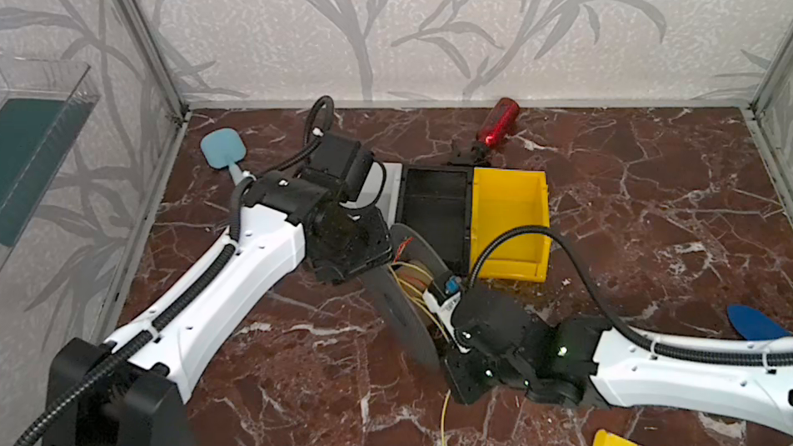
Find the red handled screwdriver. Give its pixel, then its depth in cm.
(503, 117), 118.3 cm
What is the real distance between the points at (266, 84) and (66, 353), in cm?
86.4
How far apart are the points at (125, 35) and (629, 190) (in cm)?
94.4
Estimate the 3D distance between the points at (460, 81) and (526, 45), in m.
0.151
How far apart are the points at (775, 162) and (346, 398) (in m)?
0.919
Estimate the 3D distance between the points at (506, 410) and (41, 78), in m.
0.819
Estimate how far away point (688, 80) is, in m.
1.251
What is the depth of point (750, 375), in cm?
48.2
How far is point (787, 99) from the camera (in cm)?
120.9
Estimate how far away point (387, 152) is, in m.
1.168
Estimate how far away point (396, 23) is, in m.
1.137
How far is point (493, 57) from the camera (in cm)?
119.6
